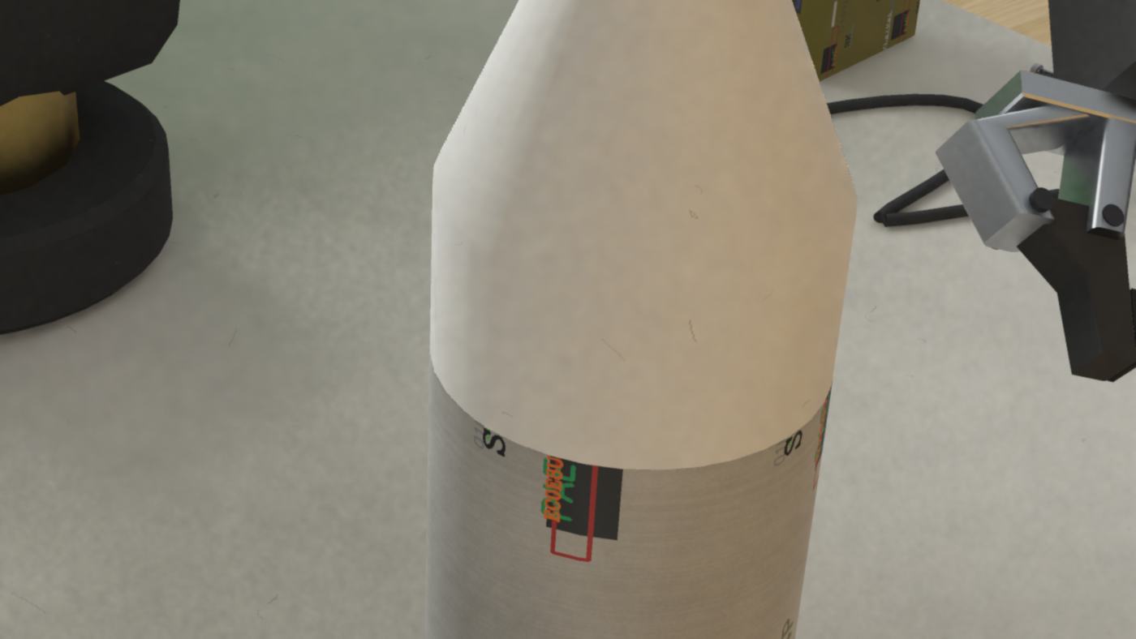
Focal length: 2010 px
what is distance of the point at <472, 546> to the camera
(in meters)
0.372
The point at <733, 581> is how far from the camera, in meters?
0.368
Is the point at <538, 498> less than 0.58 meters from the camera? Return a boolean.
True
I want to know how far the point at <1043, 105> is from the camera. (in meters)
0.382
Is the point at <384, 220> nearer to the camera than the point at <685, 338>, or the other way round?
point at <685, 338>
